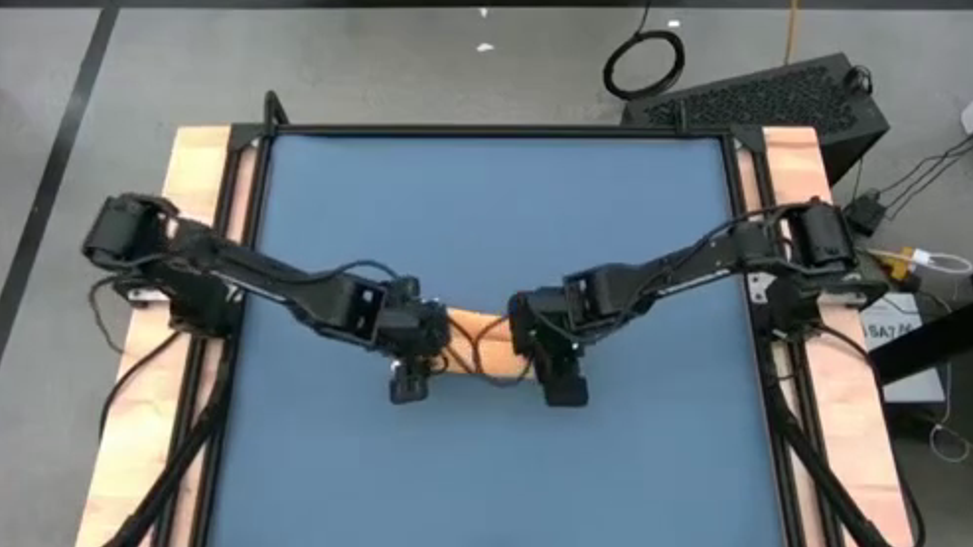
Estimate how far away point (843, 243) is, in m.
0.668
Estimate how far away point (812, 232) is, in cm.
67.9
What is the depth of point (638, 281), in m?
0.760
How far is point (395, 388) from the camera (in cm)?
87.7
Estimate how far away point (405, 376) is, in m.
0.878
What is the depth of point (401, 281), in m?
0.937
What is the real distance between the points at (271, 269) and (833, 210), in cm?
63.0
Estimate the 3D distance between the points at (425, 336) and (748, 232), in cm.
39.6
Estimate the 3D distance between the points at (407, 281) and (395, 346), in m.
0.162
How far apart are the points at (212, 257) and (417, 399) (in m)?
0.342
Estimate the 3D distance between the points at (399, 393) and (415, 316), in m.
0.168
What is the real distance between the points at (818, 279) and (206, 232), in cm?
66.2
